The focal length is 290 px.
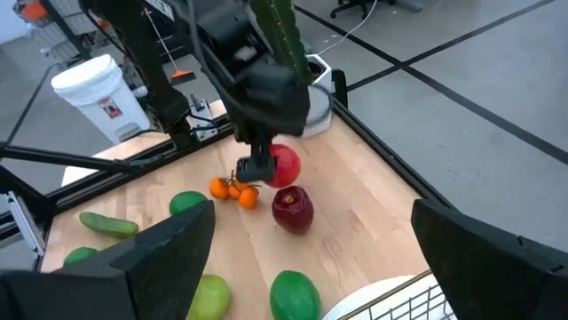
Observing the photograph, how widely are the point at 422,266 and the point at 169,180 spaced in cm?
55.4

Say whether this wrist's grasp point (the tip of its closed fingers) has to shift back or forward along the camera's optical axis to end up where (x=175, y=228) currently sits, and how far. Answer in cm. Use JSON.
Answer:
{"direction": "back", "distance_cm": 2.9}

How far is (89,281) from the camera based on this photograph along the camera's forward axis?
49 millimetres

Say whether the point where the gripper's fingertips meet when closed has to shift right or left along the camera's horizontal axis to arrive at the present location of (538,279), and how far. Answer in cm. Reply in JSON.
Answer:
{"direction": "right", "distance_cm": 4.2}

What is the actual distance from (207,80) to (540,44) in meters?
2.67

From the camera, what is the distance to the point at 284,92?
32.3 cm

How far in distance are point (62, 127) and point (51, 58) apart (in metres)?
0.85

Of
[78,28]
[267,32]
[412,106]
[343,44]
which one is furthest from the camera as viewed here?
[343,44]

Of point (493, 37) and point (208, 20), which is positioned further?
point (493, 37)

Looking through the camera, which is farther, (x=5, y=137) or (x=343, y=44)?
(x=5, y=137)

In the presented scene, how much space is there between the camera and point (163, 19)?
14.21 inches

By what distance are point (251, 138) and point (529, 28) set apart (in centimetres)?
277.9

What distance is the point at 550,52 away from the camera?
1.95 meters

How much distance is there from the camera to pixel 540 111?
162.7 cm

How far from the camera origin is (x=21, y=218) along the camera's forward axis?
604 millimetres

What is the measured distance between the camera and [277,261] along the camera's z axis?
1.567ft

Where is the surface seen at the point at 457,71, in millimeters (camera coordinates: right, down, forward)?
(1228, -642, 2028)

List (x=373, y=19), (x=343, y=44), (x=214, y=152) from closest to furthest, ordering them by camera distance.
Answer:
(x=214, y=152) < (x=343, y=44) < (x=373, y=19)

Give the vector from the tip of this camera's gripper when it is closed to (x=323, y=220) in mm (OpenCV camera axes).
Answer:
(58, 85, 402)

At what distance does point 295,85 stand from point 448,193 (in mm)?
1372

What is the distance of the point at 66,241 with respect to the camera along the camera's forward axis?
0.62 meters

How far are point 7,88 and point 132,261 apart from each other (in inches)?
217.23

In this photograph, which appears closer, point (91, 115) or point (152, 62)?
point (152, 62)

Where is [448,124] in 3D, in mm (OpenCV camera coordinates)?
(983, -221, 1715)

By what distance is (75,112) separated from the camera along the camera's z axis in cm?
294.0

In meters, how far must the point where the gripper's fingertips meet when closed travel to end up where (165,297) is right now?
0.06

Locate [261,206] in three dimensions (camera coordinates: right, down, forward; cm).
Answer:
(-4.6, 8.8, 56.3)
